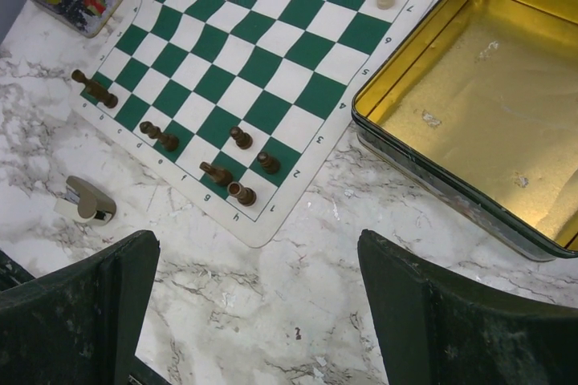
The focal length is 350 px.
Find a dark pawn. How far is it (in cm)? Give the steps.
Pixel: (95, 88)
Edges: (72, 73), (116, 104)
Span in pixels = sqrt((116 - 72)**2 + (104 - 73)**2) = 54 px
Physical span ~ 6.3 cm
Depth = focal length * physical span / span in pixels = 350 * 6.3 / 54 = 40.8 cm
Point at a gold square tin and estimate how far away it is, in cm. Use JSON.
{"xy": [480, 106], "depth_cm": 27.3}
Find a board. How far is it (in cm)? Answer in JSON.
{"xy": [210, 66], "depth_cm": 37.6}
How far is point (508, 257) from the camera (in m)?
0.245
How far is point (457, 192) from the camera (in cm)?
23.2
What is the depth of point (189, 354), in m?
0.303
